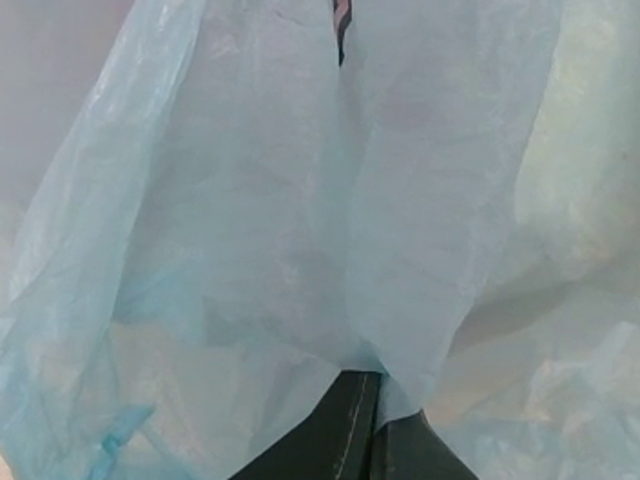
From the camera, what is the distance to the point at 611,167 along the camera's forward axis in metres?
0.272

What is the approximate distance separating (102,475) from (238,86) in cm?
10.8

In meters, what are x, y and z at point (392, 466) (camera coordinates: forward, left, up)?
(0.088, -0.009, -0.029)

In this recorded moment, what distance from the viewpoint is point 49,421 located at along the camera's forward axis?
19.1cm

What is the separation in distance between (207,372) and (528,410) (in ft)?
0.460

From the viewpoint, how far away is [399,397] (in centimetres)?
11.7

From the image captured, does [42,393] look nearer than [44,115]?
Yes

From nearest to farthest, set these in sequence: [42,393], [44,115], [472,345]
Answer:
[42,393], [44,115], [472,345]

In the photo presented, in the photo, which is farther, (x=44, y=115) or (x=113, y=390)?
(x=44, y=115)

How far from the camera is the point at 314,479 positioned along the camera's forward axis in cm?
8.5

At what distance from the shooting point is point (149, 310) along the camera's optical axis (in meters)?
0.198

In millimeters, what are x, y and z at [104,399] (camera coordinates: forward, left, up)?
(194, 57, -43)

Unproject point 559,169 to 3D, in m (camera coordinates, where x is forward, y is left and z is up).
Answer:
(0.269, -0.092, 0.027)

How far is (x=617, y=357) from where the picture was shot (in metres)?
0.276

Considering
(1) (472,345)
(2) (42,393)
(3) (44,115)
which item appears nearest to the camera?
(2) (42,393)

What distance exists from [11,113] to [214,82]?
76 mm

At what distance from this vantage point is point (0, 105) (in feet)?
0.762

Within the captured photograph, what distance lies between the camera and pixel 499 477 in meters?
0.269

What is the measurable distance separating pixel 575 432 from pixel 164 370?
0.167 meters

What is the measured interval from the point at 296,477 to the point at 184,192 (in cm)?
12.4

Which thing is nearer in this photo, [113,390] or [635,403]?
[113,390]

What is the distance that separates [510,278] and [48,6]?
180mm

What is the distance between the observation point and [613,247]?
0.277 meters
